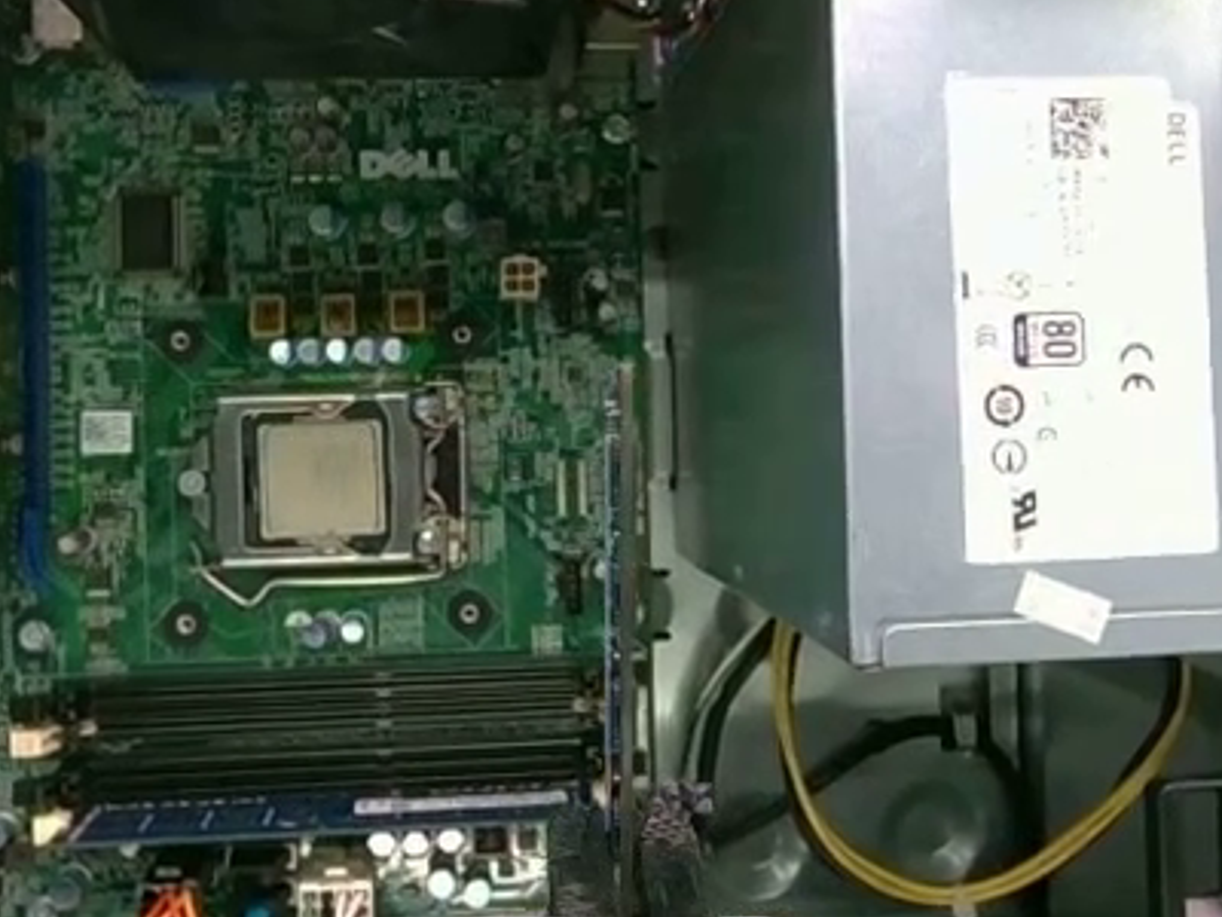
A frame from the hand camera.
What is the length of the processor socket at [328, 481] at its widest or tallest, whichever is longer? About 6.7 cm
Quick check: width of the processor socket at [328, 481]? About 4.8 cm
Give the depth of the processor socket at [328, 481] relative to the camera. About 31.9 cm
